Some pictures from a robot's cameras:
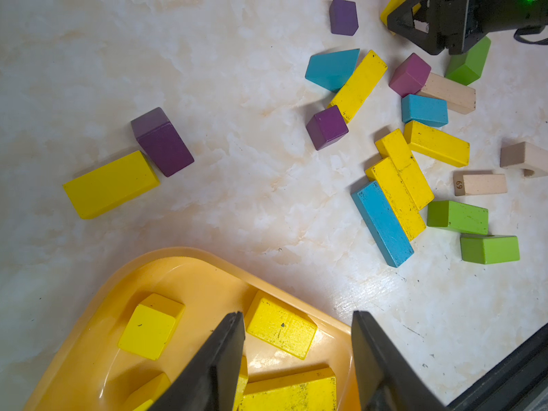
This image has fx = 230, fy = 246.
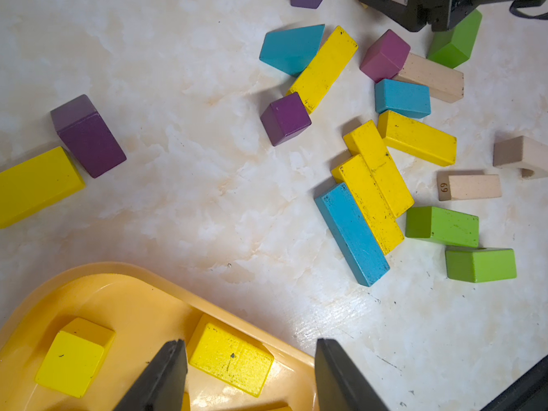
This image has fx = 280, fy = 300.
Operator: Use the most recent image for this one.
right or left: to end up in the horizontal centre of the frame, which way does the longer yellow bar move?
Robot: left
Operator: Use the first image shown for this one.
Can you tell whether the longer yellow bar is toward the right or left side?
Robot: right
